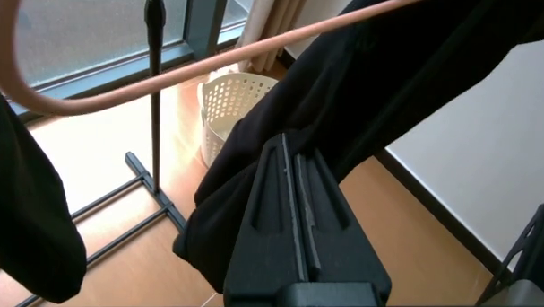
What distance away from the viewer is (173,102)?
55.32 inches

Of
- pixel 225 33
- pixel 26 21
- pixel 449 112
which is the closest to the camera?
pixel 26 21

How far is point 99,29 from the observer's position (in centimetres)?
115.2

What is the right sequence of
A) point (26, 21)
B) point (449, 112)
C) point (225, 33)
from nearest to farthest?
point (26, 21)
point (449, 112)
point (225, 33)

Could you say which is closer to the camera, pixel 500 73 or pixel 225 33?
pixel 500 73

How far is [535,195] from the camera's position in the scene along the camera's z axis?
1.207 meters

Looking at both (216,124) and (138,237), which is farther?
(216,124)

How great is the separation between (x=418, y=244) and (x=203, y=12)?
149.9 centimetres

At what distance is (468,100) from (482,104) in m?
0.054

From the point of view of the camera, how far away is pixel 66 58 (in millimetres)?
1140

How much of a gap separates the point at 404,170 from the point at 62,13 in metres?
1.659

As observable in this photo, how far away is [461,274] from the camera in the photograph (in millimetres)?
1408

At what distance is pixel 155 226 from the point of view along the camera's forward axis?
1.071 m

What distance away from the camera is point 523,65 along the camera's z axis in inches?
41.77

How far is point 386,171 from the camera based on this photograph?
1637 mm

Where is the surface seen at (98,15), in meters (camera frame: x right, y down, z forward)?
(-0.670, -0.531, 1.108)

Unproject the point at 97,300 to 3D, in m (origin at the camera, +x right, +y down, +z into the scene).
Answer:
(-0.551, 0.463, 0.896)

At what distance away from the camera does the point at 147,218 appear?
1067 mm

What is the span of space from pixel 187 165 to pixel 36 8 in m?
0.740

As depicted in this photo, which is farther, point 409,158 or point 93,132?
point 409,158

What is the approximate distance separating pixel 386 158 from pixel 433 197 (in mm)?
302

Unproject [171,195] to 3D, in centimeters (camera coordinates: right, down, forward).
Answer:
(-40.1, 16.6, 115.4)

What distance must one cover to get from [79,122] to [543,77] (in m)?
1.779
